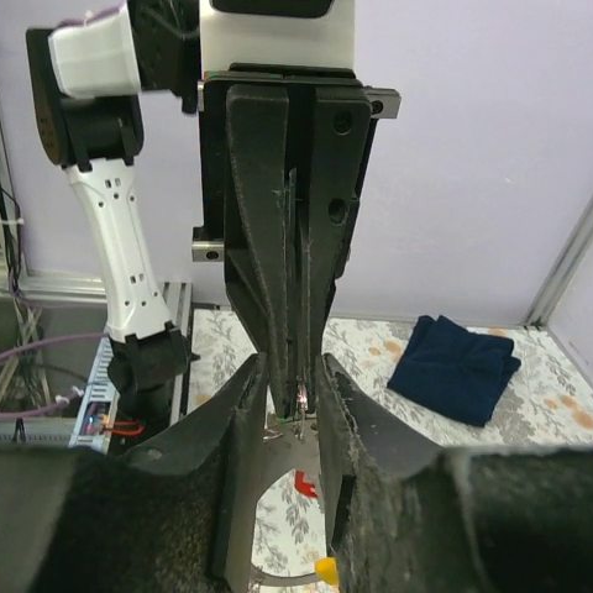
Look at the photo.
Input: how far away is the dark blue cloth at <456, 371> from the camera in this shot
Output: Depth: 77.5 cm.
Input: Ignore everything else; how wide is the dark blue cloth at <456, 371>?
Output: Best guess: 16.8 cm.
